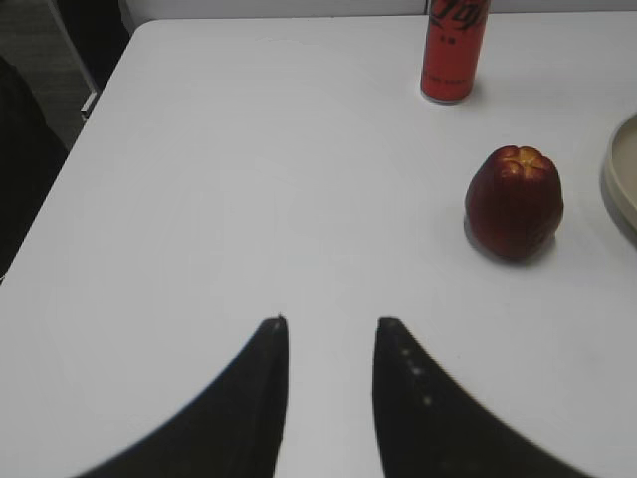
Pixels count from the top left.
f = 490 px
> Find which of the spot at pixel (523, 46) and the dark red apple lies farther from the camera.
spot at pixel (523, 46)
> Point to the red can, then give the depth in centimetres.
(454, 50), 46.4 centimeters
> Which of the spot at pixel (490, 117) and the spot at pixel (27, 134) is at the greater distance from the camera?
spot at pixel (27, 134)
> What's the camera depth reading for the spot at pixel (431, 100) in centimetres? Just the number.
51.3
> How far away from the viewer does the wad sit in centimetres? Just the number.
Not in view.
